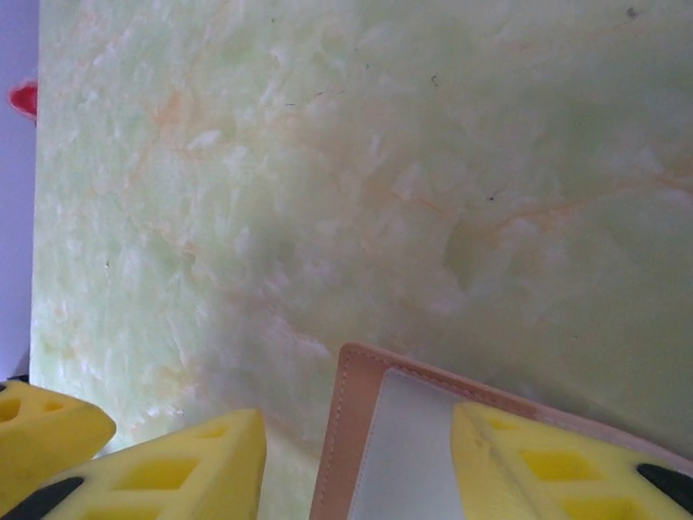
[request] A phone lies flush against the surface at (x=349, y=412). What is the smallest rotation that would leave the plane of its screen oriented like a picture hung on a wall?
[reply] 87 degrees
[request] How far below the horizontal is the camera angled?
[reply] 50 degrees
